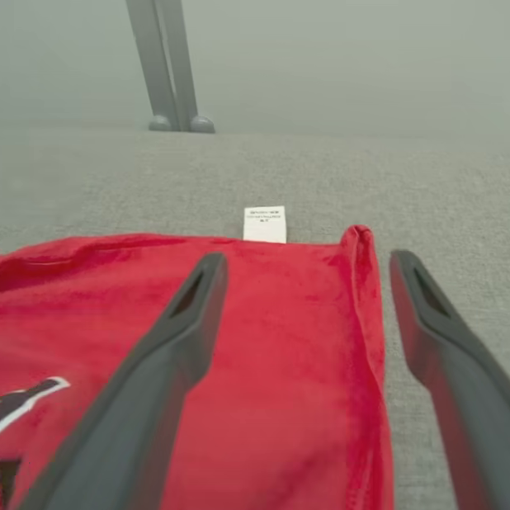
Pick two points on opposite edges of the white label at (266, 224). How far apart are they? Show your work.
Real size ≈ 2.6 cm
Edge pixels: (244, 224), (285, 224)
Apparent size = 285 − 244 = 41 px
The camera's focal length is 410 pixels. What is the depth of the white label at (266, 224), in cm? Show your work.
Distance = focal length × real size ÷ apparent size = 410 × 2.6 ÷ 41 = 26.0 cm
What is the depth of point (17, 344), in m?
0.188
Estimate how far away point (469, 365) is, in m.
0.073
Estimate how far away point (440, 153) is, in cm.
36.3
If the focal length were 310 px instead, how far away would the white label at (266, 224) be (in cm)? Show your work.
Distance = focal length × real size ÷ apparent size = 310 × 2.6 ÷ 41 = 19.7 cm
